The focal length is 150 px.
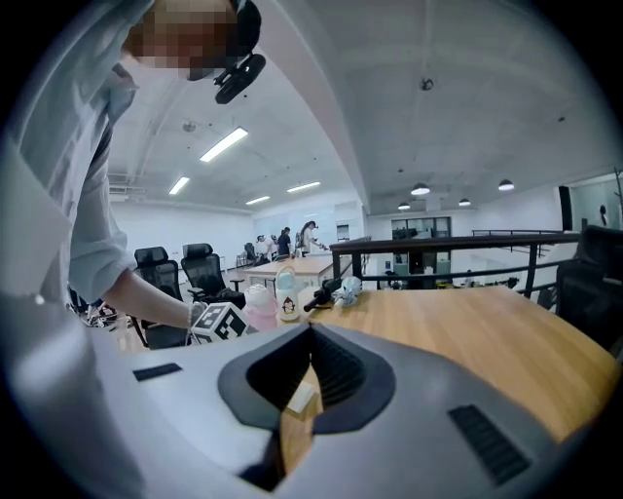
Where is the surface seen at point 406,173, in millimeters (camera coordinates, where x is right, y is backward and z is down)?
(3434, -4555, -2777)

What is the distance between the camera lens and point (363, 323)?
0.48 meters

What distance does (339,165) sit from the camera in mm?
4753

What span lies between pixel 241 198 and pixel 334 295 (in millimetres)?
6743

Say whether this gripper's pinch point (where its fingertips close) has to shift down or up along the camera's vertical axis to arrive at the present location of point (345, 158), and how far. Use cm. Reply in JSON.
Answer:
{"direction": "up", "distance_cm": 132.8}

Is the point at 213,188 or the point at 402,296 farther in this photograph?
the point at 213,188

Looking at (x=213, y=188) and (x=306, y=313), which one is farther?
(x=213, y=188)

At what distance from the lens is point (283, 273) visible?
53.7 cm

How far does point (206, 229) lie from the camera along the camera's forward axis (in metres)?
4.94

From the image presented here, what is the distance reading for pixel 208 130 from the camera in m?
2.20

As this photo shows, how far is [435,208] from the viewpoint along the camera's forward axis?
15.234 feet

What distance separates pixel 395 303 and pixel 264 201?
627.2cm

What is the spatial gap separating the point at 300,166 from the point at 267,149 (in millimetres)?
1439

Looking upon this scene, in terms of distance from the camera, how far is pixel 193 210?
14.805 ft

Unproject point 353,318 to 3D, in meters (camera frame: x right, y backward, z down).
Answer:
(0.154, -0.521, 0.267)

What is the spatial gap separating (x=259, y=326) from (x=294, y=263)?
5.013 ft

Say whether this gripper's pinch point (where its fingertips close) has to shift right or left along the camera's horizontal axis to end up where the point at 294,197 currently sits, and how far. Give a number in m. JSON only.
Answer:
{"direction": "left", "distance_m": 0.773}

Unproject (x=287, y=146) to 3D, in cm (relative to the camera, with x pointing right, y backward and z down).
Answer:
(-70.9, -347.2, -277.2)

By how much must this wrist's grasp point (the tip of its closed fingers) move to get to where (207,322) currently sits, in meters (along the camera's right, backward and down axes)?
(-0.168, -0.090, 0.068)

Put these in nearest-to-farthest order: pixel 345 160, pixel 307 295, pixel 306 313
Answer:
pixel 306 313, pixel 307 295, pixel 345 160

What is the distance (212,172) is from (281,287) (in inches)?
214.64

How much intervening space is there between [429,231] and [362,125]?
482.5 centimetres

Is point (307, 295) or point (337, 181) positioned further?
point (337, 181)

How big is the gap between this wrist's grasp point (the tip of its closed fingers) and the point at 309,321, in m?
0.48

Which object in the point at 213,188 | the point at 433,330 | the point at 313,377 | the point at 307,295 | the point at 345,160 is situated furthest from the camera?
the point at 213,188

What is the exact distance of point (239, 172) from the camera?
4425mm

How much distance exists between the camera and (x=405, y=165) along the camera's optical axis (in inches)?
158.75
